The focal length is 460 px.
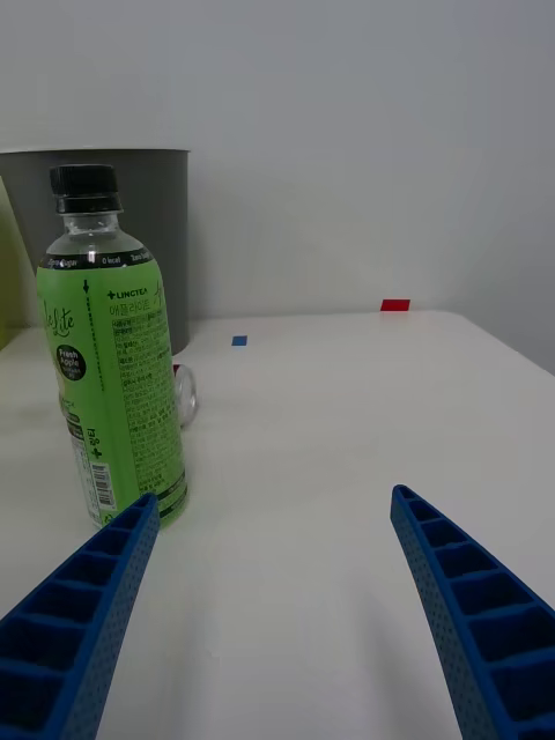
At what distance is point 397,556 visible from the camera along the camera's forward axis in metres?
0.26

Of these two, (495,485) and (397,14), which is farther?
(397,14)

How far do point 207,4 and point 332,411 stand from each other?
0.48 metres

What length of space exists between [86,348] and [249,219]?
0.46 metres

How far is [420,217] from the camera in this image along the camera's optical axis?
2.124ft

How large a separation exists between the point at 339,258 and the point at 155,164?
30.9cm

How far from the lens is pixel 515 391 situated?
44.8 centimetres

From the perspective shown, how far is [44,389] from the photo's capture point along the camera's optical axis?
1.553 feet

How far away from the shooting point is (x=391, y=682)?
7.68 inches

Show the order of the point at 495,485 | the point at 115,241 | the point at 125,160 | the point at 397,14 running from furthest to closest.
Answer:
the point at 397,14 > the point at 125,160 > the point at 495,485 > the point at 115,241

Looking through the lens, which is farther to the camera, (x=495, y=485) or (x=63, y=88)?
(x=63, y=88)

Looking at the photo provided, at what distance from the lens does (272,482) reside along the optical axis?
0.32m

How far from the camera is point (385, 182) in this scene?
0.62 m

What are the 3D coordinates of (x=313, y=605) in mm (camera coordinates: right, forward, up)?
(19, 231, -120)

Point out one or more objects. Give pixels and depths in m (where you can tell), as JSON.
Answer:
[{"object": "green bottle", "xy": [109, 357], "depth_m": 0.225}, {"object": "red can", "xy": [185, 393], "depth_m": 0.386}, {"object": "gray bin", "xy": [128, 226]}]

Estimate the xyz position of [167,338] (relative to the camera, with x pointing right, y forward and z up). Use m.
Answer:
(-0.060, 0.252, 0.018)

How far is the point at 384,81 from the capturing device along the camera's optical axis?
56.4 centimetres

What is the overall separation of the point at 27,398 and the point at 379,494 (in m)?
0.36
